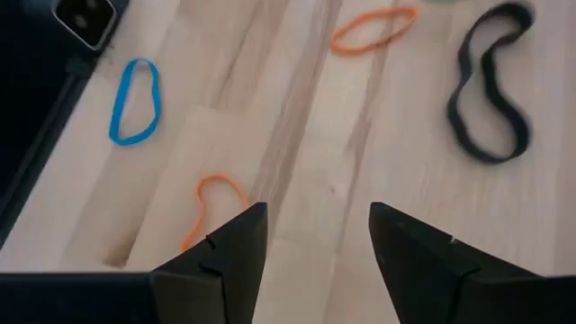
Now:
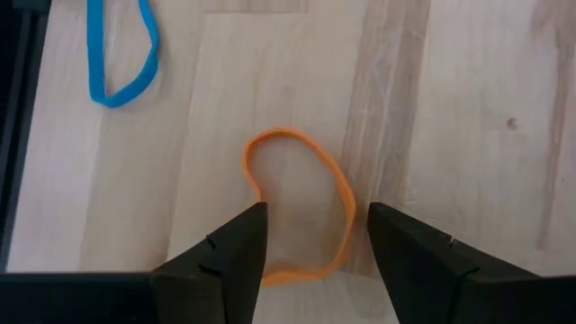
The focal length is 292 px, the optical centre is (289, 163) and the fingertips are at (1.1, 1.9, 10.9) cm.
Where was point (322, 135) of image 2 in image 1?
[242, 182]
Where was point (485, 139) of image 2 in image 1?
[320, 197]
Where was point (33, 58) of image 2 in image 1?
[68, 104]
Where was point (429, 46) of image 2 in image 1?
[302, 147]
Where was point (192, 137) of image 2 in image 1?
[167, 171]
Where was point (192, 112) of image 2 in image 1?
[170, 157]
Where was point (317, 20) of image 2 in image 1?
[249, 121]
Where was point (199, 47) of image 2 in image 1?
[183, 122]
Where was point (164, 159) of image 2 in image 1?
[146, 182]
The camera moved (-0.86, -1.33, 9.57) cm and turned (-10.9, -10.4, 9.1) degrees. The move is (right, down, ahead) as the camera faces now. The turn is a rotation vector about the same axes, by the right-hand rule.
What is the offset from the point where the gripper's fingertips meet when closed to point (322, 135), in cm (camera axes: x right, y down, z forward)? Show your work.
Same point in image 1: (242, 182)
Lens distortion: small
With the camera's turn undone = (242, 182) rotated by (10.9, 10.4, -9.1) degrees = (294, 129)
Disparity in x = 294 − 322 = -28 px
Pixels from centre = 294 − 289 = 5 px
Depth = (focal length × move right − pixels from centre × move ahead) / disparity = (292 × (-0.86) − 5 × 9.57) / (-28) = (-251.12 − 47.85) / (-28) = -298.97 / (-28) = 10.7 cm
Right of the camera = (x − centre x) × depth / focal length = (322 − 289) × 10.7 / 292 = 1.2 cm
Down from the camera = (y − centre y) × depth / focal length = (135 − 163) × 10.7 / 292 = -1.0 cm
From the fingertips = (right, down, depth) − fingertips = (1.2, -1.0, 10.7) − (1.1, 1.9, 10.9) = (0.1, -2.9, -0.2) cm
Between the fingers? no
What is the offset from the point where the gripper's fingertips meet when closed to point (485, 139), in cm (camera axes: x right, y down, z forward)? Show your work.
Same point in image 1: (320, 197)
Lens distortion: small
With the camera's turn undone = (320, 197) rotated by (10.9, 10.4, -9.1) degrees = (376, 132)
Disparity in x = 376 − 485 = -109 px
Pixels from centre = 376 − 289 = 87 px
Depth = (focal length × move right − pixels from centre × move ahead) / disparity = (292 × (-0.86) − 87 × 9.57) / (-109) = (-251.12 − 832.59) / (-109) = -1083.71 / (-109) = 9.9 cm
Right of the camera = (x − centre x) × depth / focal length = (485 − 289) × 9.9 / 292 = 6.6 cm
Down from the camera = (y − centre y) × depth / focal length = (139 − 163) × 9.9 / 292 = -0.8 cm
From the fingertips = (right, down, depth) − fingertips = (6.6, -0.8, 9.9) − (1.1, 1.9, 10.9) = (5.5, -2.7, -1.0) cm
Between the fingers? no
